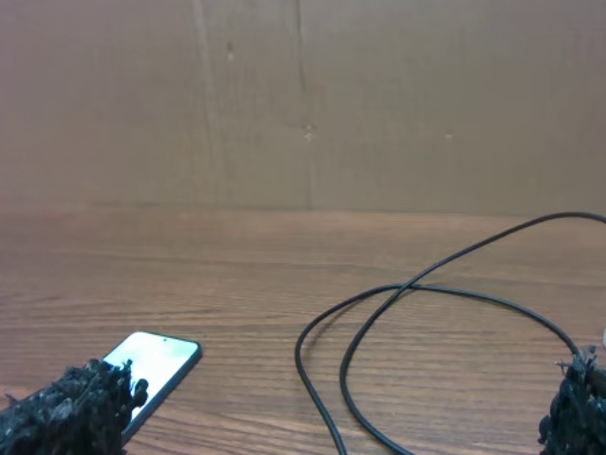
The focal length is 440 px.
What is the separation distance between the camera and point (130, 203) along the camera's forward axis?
76.2cm

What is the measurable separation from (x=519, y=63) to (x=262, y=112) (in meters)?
0.341

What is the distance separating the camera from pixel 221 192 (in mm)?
703

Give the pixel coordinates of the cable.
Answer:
(349, 352)

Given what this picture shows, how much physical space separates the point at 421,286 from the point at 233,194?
0.354 meters

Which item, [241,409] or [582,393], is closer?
[582,393]

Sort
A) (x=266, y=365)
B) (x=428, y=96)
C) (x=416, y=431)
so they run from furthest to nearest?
1. (x=428, y=96)
2. (x=266, y=365)
3. (x=416, y=431)

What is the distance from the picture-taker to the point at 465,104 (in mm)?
543

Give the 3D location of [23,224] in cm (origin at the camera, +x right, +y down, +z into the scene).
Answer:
(-42.8, -0.5, 72.6)

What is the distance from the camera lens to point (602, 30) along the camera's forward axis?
1.520ft

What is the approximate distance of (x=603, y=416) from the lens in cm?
7.4

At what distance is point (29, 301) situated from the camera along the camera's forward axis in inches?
20.07

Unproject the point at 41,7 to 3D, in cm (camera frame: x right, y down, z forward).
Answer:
(-36.8, -31.2, 66.1)

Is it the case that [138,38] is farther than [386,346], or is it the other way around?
[138,38]

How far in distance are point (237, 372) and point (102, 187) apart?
1.680ft

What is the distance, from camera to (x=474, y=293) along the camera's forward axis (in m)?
0.430

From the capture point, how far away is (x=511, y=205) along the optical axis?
577 millimetres

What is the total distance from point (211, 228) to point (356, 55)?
0.306 meters
